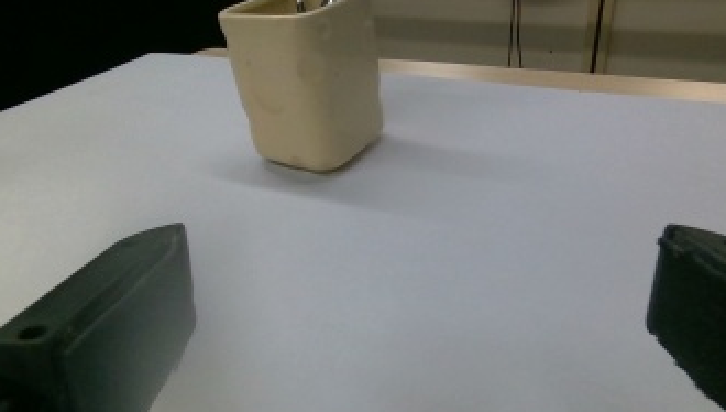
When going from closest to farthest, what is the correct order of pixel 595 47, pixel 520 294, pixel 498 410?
1. pixel 498 410
2. pixel 520 294
3. pixel 595 47

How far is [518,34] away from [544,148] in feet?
4.171

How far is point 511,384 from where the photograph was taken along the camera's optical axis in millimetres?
182

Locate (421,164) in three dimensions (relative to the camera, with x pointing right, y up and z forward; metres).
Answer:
(0.041, 0.029, 0.334)

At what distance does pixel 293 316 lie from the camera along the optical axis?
0.229 m

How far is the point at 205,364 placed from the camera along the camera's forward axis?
0.212m

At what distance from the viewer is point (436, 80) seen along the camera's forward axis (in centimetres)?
46.5

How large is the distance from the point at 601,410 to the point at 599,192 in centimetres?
14.7

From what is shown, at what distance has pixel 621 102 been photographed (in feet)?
1.228

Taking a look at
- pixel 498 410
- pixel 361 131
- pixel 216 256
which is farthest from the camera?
pixel 361 131

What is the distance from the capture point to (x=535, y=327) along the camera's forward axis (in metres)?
0.203

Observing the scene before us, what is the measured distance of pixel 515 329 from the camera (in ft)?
0.669

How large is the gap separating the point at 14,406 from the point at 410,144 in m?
0.318

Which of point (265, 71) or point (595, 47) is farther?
point (595, 47)

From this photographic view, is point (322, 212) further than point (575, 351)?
Yes

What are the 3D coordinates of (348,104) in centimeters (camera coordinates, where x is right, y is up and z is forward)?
(-0.9, 6.8, 32.2)

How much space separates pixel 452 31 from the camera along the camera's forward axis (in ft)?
5.076

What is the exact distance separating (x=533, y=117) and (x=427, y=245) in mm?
173

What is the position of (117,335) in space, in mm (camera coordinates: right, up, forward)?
(-35, -19, 69)

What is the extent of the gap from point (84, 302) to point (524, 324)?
0.181 metres

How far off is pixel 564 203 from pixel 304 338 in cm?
16.5

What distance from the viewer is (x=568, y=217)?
0.263m

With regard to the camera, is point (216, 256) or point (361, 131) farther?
point (361, 131)
